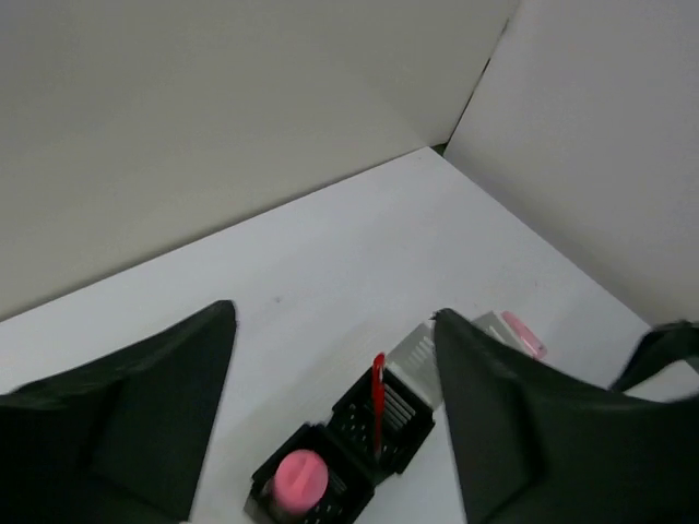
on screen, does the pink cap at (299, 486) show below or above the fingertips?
below
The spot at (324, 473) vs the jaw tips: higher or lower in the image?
lower
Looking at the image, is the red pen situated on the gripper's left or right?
right
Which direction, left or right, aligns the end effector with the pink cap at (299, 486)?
left
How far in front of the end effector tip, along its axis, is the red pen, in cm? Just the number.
11.0
